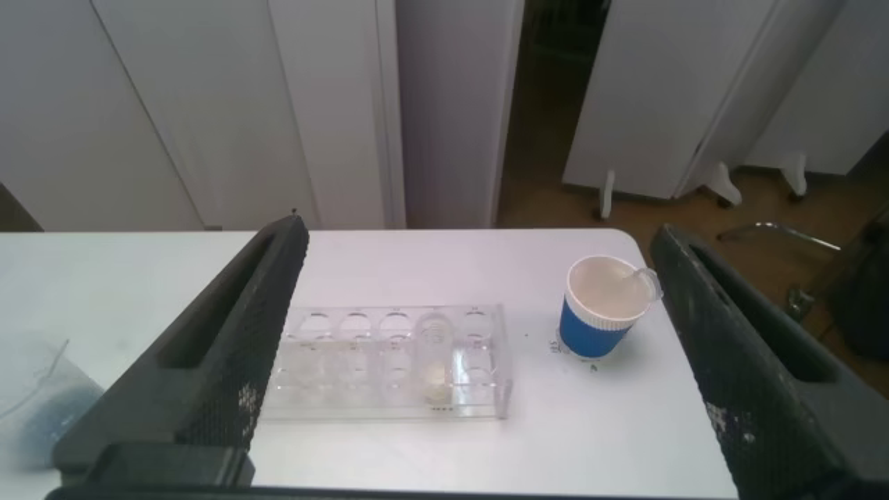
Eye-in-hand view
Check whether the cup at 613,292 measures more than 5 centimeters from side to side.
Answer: Yes
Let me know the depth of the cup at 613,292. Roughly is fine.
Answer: 42 centimeters from the camera.
